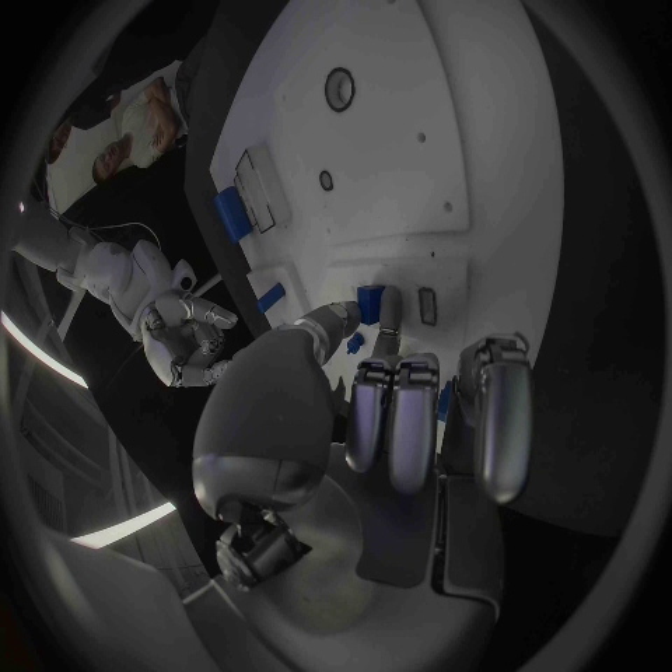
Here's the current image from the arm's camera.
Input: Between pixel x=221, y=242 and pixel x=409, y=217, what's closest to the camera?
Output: pixel x=409, y=217
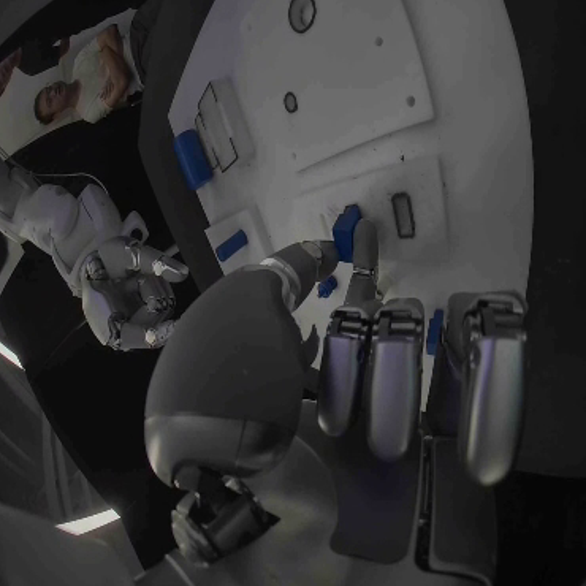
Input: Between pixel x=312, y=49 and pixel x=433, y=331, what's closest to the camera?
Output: pixel x=312, y=49
